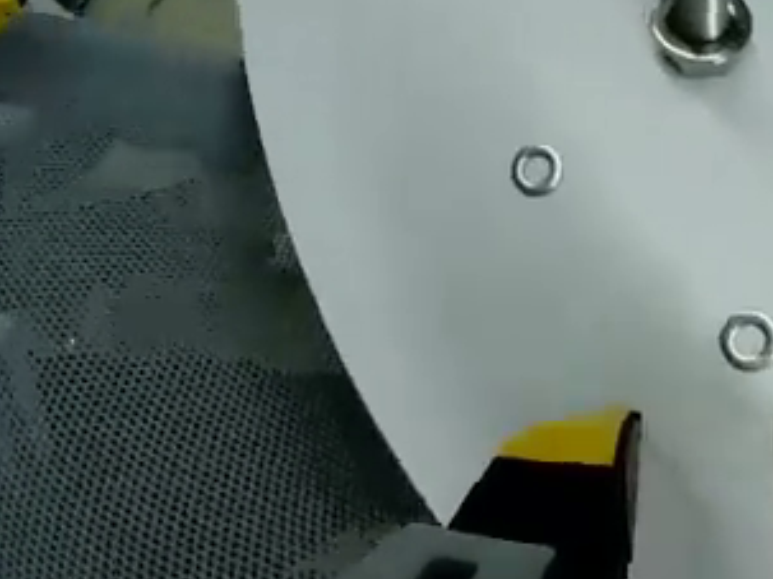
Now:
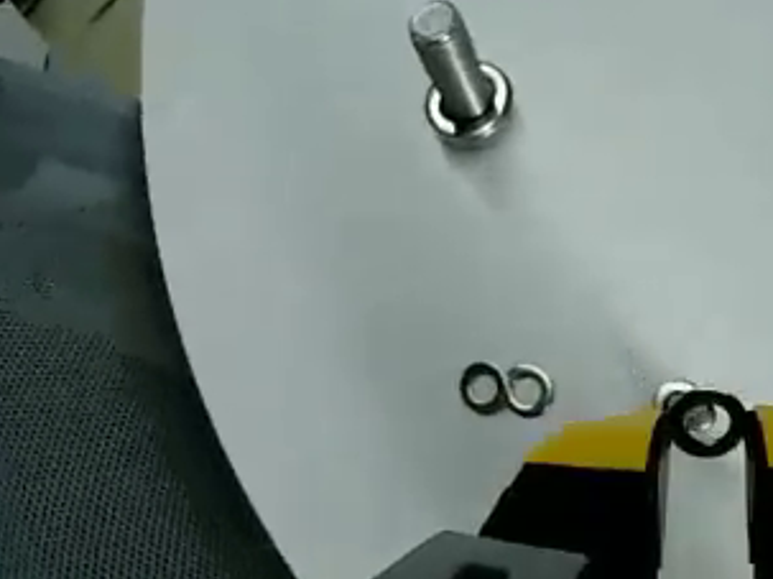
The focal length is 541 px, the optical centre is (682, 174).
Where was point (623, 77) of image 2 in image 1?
out of view
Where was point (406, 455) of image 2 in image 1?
[650, 431]
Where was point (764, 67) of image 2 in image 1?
out of view
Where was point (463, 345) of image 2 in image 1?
[717, 295]
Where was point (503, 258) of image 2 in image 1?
[755, 194]
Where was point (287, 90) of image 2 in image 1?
[440, 26]
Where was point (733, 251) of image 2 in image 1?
out of view
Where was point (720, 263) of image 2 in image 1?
out of view
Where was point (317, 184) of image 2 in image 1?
[501, 127]
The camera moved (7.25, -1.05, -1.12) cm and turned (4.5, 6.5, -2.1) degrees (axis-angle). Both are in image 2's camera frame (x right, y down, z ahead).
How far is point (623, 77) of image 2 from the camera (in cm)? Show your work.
In image 1: out of view, so can't triangulate
Depth ≈ 23.5 cm
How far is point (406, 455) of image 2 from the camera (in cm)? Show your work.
In image 1: (650, 431)
Lens distortion: too large to triangulate
Depth ≈ 16.4 cm
